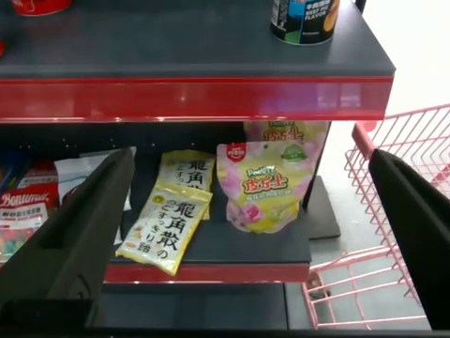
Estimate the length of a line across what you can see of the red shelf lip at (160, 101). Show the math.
Physical span: about 3.8 cm
Opposite edges: (160, 78), (160, 120)
Span in the image = 120 - 78 = 42 px
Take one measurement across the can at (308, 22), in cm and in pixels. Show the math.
Physical span: about 5.9 cm
Opposite edges: (271, 22), (335, 22)
Span in the image = 335 - 271 = 64 px
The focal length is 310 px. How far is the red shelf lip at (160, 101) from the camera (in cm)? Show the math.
Depth = focal length * physical span / span in the image = 310 * 3.8 / 42 = 28.0 cm
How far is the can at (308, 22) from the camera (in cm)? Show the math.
Depth = focal length * physical span / span in the image = 310 * 5.9 / 64 = 28.6 cm
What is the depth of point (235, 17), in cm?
34.3
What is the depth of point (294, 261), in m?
0.58
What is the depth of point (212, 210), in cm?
65.8
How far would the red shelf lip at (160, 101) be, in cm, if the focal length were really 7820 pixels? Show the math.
Depth = focal length * physical span / span in the image = 7820 * 3.8 / 42 = 707.5 cm
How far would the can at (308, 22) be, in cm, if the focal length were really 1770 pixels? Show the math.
Depth = focal length * physical span / span in the image = 1770 * 5.9 / 64 = 163.2 cm
